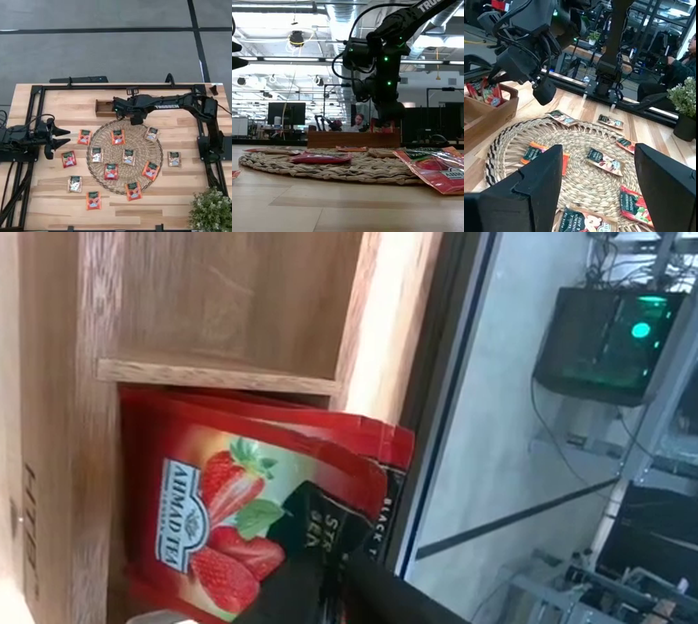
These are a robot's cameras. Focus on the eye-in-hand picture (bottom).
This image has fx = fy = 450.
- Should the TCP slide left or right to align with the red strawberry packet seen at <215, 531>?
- That's left.
